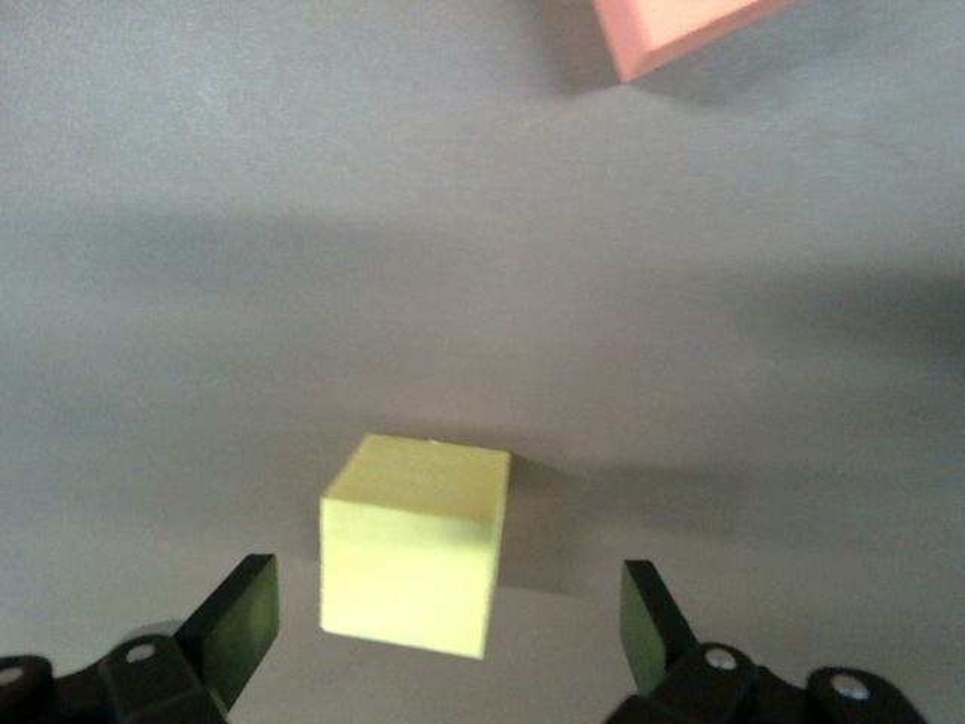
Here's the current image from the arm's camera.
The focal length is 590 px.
The gap between the jaw tips and the block at (412, 543) is about 0.047 m.
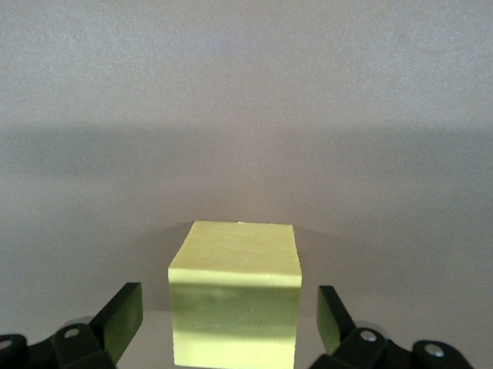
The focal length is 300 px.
The gap between the jaw tips and the yellow block at (235, 292) is about 0.031 m.
